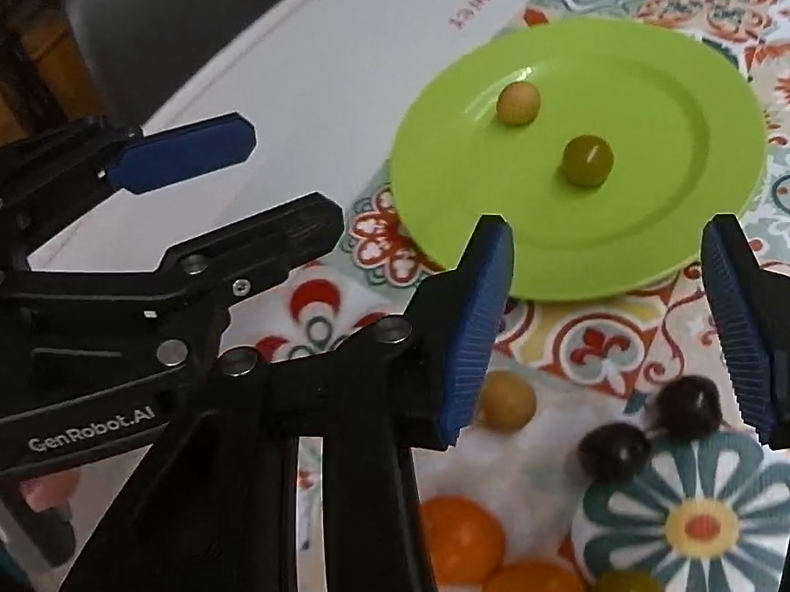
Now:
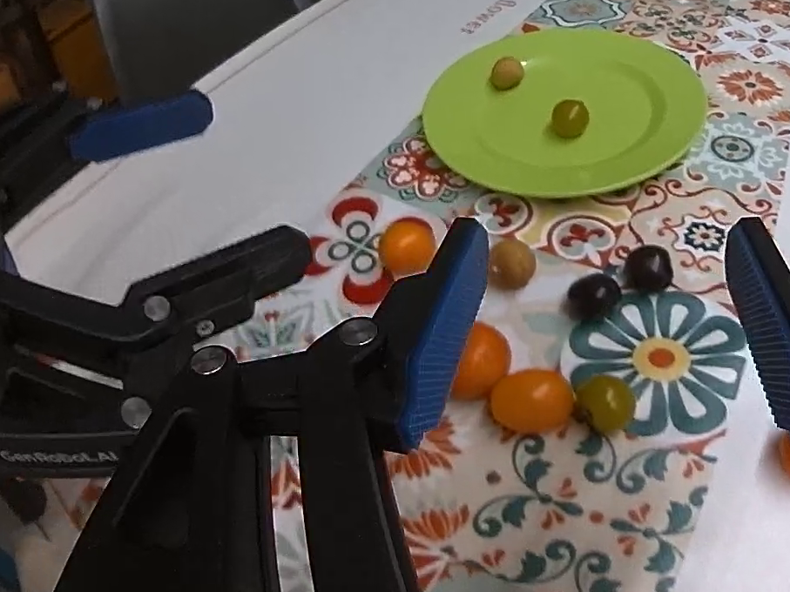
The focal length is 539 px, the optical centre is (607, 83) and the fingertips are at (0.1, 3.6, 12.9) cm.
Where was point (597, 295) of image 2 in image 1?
[618, 456]
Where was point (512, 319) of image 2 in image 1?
[508, 471]
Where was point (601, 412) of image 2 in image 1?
out of view
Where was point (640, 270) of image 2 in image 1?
[677, 410]
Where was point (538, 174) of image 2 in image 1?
[542, 255]
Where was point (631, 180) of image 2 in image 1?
[666, 270]
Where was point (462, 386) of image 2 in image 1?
[447, 576]
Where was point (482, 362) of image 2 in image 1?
[474, 546]
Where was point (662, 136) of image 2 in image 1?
[707, 183]
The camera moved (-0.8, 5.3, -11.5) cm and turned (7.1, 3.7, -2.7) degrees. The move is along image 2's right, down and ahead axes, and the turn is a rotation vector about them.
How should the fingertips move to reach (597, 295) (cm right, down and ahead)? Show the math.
In image 1: (618, 456)
Lens distortion: too large to triangulate
Estimated depth ~ 26.4 cm
Right of the camera ~ -0.5 cm
Down from the camera ~ 11.0 cm
Offset = (right, down, depth) - fingertips = (-0.5, 11.0, 26.4) - (0.1, 3.6, 12.9) = (-0.6, 7.4, 13.5) cm
Would the fingertips close on that exact spot? no
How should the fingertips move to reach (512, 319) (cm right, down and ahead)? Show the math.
In image 1: (508, 471)
Lens distortion: too large to triangulate
Estimated depth ~ 27.2 cm
Right of the camera ~ -5.2 cm
Down from the camera ~ 12.9 cm
Offset = (right, down, depth) - fingertips = (-5.2, 12.9, 27.2) - (0.1, 3.6, 12.9) = (-5.3, 9.3, 14.3) cm
Would the fingertips close on that exact spot? no
